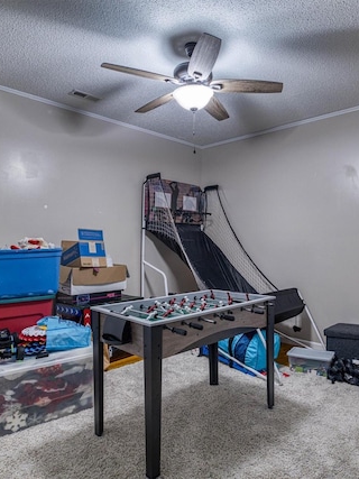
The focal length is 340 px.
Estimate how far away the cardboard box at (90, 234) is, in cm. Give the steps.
Edges: (77, 233), (103, 235)
True span ≈ 27.1 cm
Span in the image = √((103 − 77)² + (235 − 233)²) = 26 px
Depth = focal length × true span ÷ span in the image = 340 × 27.1 ÷ 26 = 354.4 cm
